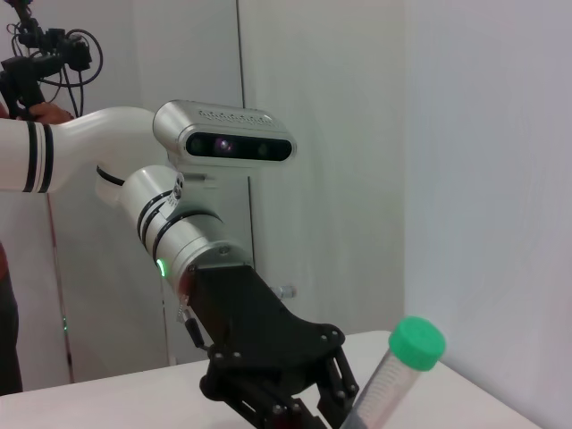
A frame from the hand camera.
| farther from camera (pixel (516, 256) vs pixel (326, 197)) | Pixel (326, 197). |
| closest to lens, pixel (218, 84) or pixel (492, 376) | Pixel (492, 376). |
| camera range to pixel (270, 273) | 1.9 metres. |
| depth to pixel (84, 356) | 2.0 metres. |
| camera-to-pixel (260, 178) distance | 1.8 metres. |
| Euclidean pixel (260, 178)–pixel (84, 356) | 0.9 metres. |
